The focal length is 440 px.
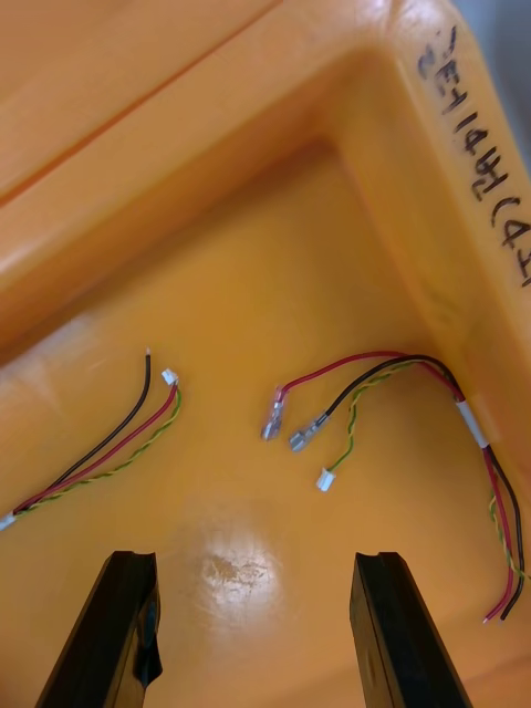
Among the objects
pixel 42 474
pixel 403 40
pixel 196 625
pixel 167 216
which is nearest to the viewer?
pixel 403 40

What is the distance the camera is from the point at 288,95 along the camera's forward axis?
95 millimetres

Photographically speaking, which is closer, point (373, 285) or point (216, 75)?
point (216, 75)

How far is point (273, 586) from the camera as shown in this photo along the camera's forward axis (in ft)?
0.683

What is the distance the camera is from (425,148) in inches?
3.91

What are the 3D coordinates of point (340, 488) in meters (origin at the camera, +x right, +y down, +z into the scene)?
(0.037, 0.059, 0.193)

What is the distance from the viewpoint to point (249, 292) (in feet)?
0.555

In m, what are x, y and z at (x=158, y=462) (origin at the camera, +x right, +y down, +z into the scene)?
(-0.042, 0.047, 0.189)

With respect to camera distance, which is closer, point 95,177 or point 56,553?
point 95,177

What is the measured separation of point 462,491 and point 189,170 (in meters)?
0.175

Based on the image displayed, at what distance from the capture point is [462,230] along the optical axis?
0.343 feet

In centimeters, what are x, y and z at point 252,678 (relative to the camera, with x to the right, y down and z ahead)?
(-0.2, 17.0, 22.6)

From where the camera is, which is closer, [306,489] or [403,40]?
[403,40]

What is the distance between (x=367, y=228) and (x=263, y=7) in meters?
0.087

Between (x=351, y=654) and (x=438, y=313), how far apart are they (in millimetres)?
181

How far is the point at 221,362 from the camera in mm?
177

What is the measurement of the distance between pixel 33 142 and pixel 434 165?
0.135m

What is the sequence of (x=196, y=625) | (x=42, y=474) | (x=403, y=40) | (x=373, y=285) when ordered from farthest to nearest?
(x=196, y=625), (x=42, y=474), (x=373, y=285), (x=403, y=40)

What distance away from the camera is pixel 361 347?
17.5cm

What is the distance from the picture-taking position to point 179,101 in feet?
0.306

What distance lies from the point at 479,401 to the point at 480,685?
16.1cm

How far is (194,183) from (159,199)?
12mm

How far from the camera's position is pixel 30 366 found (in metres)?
0.177
